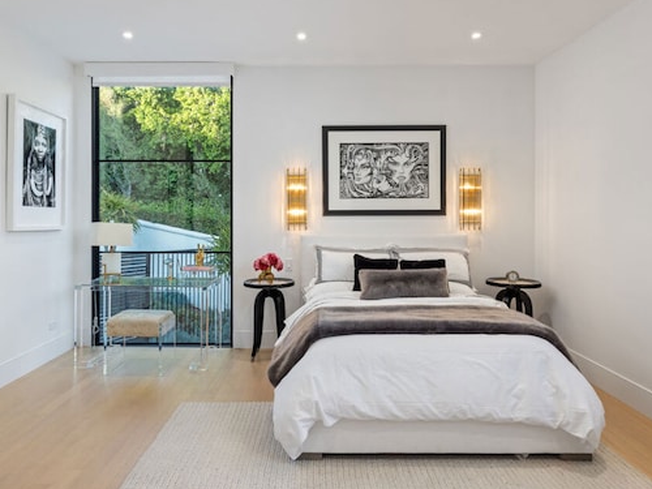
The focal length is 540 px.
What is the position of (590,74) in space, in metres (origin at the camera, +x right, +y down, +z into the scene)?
(2.13, -1.37, 4.43)

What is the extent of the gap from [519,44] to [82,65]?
419 centimetres

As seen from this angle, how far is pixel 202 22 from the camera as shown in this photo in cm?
427

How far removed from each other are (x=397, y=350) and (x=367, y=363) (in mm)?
180

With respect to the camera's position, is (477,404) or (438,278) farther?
(438,278)

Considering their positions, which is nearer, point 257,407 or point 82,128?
point 257,407

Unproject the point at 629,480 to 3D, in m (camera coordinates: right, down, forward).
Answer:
(1.49, 1.16, 2.67)

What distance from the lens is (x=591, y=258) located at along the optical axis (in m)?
4.42

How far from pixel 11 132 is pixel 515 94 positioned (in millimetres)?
4608

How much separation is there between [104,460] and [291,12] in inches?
130

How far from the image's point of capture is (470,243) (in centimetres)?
549

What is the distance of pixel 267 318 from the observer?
17.9 feet

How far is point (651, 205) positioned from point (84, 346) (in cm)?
516

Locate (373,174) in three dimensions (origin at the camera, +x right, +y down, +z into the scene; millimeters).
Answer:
(478, -710, 5464)

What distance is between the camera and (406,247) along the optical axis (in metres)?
5.27

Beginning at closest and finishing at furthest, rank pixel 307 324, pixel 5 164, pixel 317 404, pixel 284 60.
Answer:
pixel 317 404
pixel 307 324
pixel 5 164
pixel 284 60

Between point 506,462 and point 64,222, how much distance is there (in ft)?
14.5

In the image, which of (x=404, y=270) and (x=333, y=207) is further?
(x=333, y=207)

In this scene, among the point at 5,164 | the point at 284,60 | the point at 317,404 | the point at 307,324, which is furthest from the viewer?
the point at 284,60

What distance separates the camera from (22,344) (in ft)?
14.6

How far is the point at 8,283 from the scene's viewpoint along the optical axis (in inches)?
166

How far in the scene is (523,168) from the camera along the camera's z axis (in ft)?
18.0

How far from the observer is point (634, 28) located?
386cm
